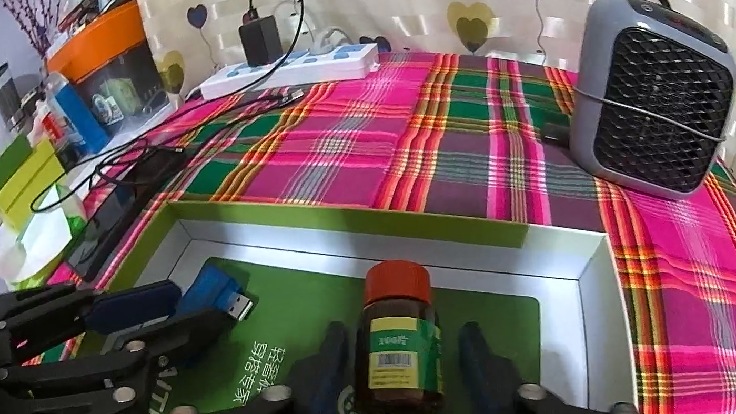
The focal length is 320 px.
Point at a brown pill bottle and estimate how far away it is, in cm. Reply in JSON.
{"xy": [398, 377], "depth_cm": 9.8}
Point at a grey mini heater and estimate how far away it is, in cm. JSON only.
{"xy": [655, 84], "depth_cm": 12.6}
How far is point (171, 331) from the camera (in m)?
0.10
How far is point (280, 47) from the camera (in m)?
0.36
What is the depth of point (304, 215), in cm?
14.6
